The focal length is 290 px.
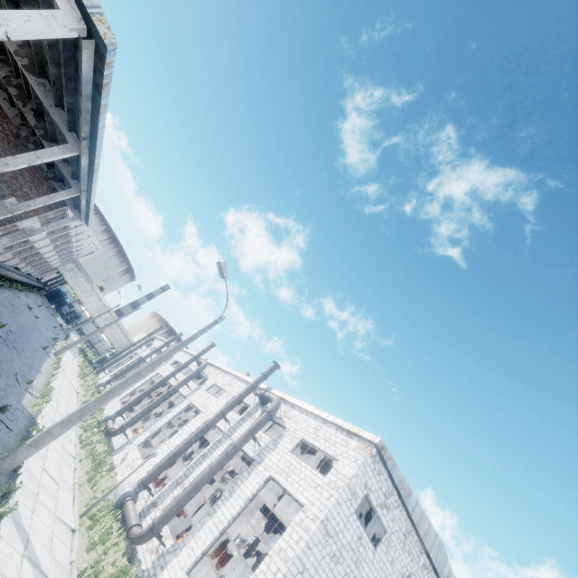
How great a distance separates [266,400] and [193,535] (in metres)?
7.75

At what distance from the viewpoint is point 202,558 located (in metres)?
13.0

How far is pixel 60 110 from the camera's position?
1220 cm

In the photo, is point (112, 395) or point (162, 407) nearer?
point (112, 395)

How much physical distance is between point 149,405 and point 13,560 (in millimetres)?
20027

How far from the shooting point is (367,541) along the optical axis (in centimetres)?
1370

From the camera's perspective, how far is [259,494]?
48.1ft

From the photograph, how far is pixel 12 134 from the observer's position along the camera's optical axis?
70.4ft

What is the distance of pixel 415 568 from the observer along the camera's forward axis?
1592cm

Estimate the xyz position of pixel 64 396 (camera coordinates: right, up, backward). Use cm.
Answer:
(-1722, -828, -2217)

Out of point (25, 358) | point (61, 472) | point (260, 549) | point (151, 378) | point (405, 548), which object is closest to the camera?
point (61, 472)

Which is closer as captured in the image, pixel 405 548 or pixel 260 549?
pixel 405 548

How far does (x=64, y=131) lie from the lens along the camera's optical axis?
1225cm

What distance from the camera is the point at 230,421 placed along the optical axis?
21000mm

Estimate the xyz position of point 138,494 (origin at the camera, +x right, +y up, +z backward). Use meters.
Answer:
(-9.54, -13.03, -18.33)

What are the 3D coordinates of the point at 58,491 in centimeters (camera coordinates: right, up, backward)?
(-950, -835, -1190)

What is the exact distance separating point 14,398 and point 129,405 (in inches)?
647

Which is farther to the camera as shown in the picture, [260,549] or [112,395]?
[260,549]

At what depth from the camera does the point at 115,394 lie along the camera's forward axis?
1112 cm

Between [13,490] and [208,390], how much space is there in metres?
18.5

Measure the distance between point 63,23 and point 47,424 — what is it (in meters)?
17.9

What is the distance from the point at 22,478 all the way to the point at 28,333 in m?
20.4

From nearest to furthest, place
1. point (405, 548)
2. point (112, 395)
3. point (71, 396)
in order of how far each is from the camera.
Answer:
point (112, 395) → point (405, 548) → point (71, 396)
